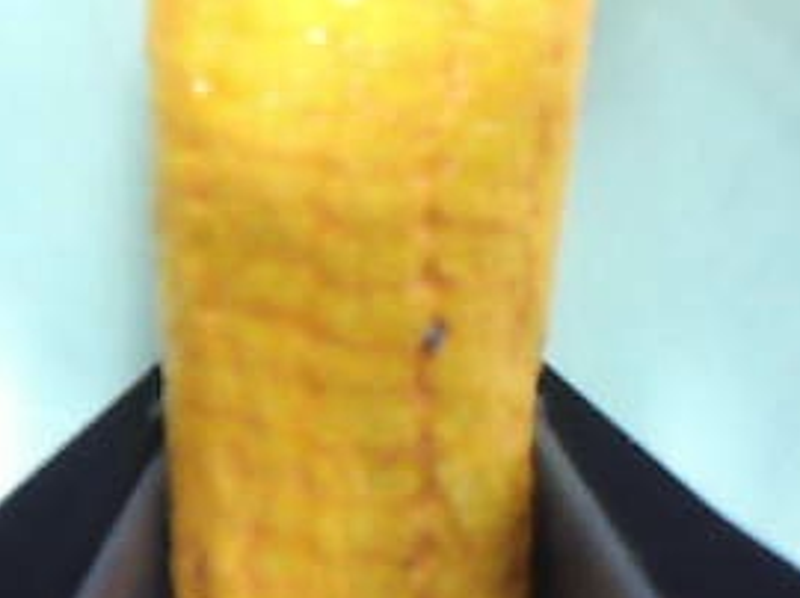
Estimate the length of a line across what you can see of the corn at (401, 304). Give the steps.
Physical size ≈ 3.2 cm
Endpoints: (161, 304), (549, 304)
Size in the image = 549 − 161 = 388 px
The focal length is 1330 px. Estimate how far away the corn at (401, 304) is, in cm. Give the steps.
Depth = focal length × physical size / size in the image = 1330 × 3.2 / 388 = 11.0 cm
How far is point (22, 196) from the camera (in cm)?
14.7
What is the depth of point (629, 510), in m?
0.105
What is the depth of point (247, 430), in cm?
10.5
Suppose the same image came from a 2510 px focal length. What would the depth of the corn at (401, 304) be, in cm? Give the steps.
Depth = focal length × physical size / size in the image = 2510 × 3.2 / 388 = 20.7 cm
